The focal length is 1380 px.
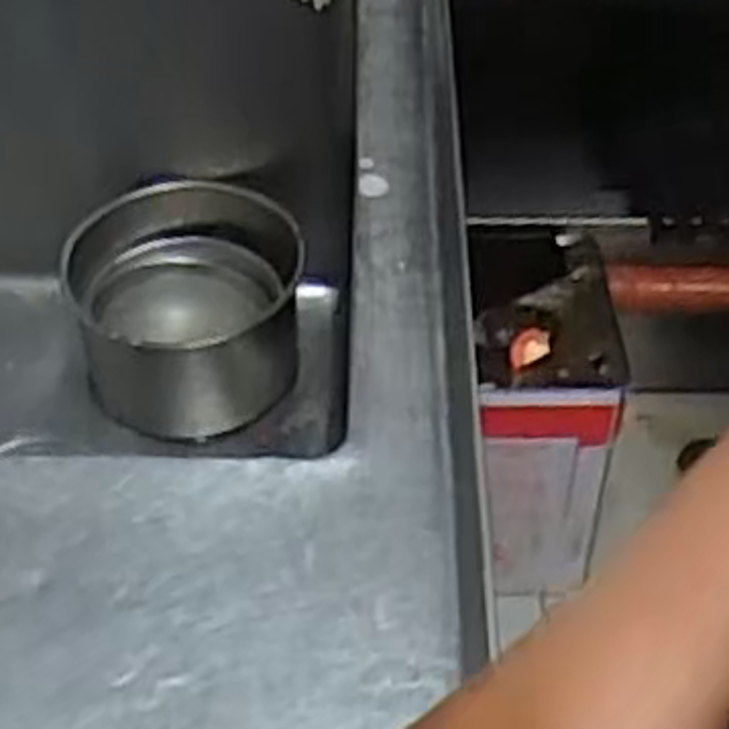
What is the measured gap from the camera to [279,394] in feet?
3.82

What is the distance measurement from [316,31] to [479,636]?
603 mm

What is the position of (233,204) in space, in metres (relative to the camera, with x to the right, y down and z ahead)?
(-0.115, -0.140, 1.202)

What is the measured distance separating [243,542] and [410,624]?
8.8 cm

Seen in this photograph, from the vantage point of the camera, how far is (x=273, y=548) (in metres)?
0.65

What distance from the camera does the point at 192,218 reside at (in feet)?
3.95

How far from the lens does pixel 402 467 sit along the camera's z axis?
673mm

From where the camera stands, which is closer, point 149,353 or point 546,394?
point 149,353

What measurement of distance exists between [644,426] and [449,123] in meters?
1.00

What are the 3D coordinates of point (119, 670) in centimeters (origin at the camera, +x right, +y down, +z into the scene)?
(-10.5, 13.0, 60.0)

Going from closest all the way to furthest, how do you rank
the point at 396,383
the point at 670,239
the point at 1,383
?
the point at 396,383
the point at 1,383
the point at 670,239

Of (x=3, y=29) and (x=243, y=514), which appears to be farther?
(x=3, y=29)

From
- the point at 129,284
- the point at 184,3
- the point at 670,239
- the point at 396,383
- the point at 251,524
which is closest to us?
the point at 251,524

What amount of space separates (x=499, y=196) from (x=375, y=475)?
3.358 feet

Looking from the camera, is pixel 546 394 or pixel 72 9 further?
pixel 546 394

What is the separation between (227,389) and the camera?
1.13 m

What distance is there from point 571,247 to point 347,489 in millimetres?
904

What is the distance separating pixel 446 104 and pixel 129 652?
1.460 feet

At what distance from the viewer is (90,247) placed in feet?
3.91

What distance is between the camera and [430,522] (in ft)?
2.13

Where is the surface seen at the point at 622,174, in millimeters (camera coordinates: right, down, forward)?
(316, -234, 1686)

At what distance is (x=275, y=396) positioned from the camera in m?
1.16

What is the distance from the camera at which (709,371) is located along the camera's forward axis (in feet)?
5.95
